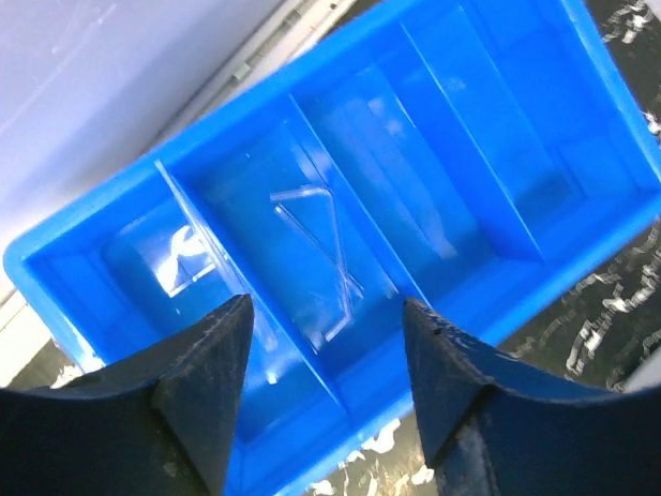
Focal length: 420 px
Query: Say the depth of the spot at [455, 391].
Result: 8.6 cm
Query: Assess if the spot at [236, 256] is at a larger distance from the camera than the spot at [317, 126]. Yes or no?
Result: no
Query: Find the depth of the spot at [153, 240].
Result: 29.2 cm
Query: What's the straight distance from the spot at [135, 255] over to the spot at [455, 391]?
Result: 26.2 cm
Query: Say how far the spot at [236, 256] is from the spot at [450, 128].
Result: 16.3 cm
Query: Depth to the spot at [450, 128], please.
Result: 27.5 cm
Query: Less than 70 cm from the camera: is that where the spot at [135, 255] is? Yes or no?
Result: yes
